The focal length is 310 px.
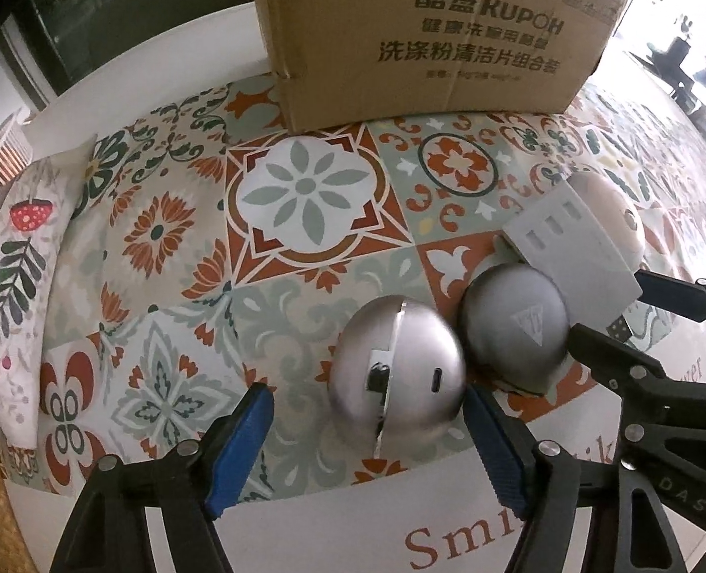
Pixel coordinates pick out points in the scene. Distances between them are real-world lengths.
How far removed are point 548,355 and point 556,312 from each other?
0.064 ft

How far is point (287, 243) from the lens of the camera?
14.9cm

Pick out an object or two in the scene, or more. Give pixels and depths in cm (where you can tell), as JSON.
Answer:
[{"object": "small port", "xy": [436, 379], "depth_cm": 10.4}, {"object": "leaf-and-strawberry printed fabric", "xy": [16, 247]}]

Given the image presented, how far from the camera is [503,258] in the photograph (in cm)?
14.7

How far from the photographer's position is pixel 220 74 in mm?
212

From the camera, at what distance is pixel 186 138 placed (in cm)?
18.0

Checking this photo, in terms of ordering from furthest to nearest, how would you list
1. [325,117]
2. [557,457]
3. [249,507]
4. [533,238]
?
1. [325,117]
2. [533,238]
3. [249,507]
4. [557,457]

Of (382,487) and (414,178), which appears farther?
(414,178)

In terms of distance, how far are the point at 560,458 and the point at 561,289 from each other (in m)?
0.087

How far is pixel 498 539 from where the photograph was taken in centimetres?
9.9

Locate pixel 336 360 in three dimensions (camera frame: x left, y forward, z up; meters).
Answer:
(0.006, 0.111, -0.027)

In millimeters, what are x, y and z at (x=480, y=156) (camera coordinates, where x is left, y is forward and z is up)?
(-79, 172, 84)

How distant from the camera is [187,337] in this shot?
133 millimetres

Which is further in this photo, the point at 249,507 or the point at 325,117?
the point at 325,117

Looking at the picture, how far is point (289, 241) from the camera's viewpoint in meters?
0.150

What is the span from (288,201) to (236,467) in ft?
0.422

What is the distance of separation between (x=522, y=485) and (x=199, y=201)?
0.639 ft

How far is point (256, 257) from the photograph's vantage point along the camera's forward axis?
147 mm
